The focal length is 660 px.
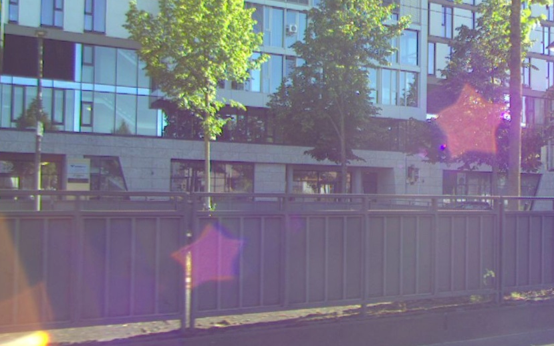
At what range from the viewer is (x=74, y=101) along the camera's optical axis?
40.3 meters

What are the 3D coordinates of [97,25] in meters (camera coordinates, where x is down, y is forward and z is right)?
(-8.35, 40.81, -10.38)

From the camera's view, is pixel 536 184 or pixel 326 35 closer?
pixel 326 35

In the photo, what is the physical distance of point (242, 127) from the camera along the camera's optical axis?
145 feet

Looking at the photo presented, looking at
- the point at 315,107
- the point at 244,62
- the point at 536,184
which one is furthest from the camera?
the point at 536,184

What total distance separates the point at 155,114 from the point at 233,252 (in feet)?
124

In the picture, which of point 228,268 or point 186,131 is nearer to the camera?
point 228,268

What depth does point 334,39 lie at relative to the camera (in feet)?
94.8

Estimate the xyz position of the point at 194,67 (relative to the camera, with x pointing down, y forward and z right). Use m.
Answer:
(-2.55, 16.94, -1.99)

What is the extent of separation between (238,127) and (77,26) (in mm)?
11068

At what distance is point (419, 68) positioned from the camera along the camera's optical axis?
152 feet

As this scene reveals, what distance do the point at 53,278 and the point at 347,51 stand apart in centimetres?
2749

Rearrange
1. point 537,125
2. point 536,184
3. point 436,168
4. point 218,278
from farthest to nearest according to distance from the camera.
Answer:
point 536,184 → point 436,168 → point 537,125 → point 218,278

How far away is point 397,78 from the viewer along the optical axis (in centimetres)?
4584

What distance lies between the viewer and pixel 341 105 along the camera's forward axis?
31985 millimetres

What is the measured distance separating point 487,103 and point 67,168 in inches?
945

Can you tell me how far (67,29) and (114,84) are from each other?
12.7 ft

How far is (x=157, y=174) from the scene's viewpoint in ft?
137

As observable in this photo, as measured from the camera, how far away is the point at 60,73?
132 ft

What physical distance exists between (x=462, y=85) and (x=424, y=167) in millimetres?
15843

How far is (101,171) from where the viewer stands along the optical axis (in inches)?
1602

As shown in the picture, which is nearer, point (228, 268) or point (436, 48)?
point (228, 268)

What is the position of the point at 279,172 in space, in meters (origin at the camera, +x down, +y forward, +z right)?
(-0.04, 45.02, 0.28)
